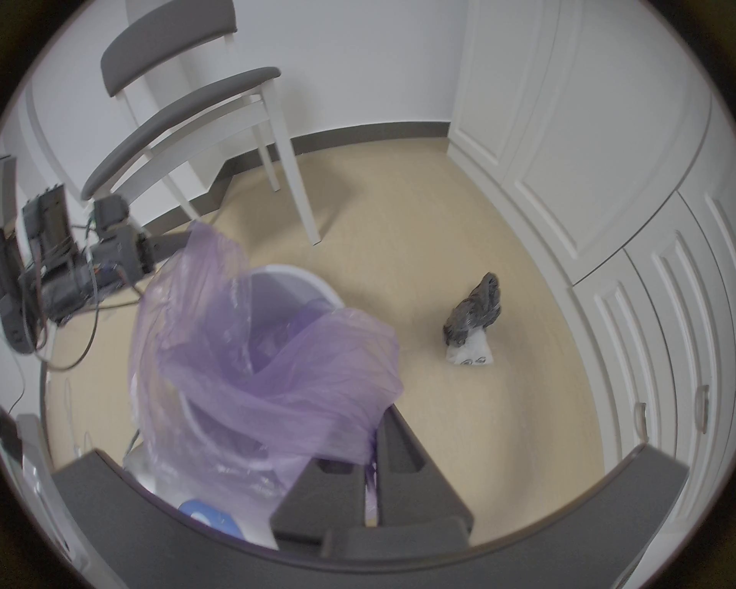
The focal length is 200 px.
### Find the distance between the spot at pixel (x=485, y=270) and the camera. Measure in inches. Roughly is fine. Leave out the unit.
20

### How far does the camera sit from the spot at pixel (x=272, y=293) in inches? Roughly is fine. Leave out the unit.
11

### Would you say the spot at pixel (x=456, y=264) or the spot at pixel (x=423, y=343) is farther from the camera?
spot at pixel (x=456, y=264)

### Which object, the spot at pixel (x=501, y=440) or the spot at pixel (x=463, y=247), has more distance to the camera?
spot at pixel (x=463, y=247)

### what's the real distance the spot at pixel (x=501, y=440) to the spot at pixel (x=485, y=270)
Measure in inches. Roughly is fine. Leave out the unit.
17

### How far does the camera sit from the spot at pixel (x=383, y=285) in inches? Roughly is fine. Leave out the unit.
19

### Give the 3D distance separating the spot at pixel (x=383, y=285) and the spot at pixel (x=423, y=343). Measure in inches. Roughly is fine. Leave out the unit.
7

